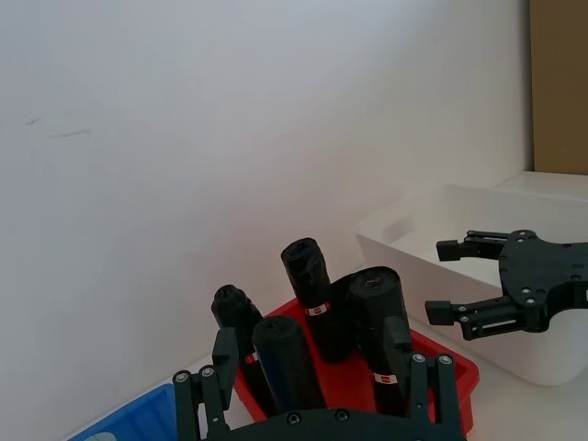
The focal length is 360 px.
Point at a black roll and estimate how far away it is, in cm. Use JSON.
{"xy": [280, 344], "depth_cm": 27.4}
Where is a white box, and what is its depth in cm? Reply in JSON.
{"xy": [399, 236], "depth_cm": 59.0}
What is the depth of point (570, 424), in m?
0.319
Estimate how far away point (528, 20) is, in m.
0.773
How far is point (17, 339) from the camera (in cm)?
42.0
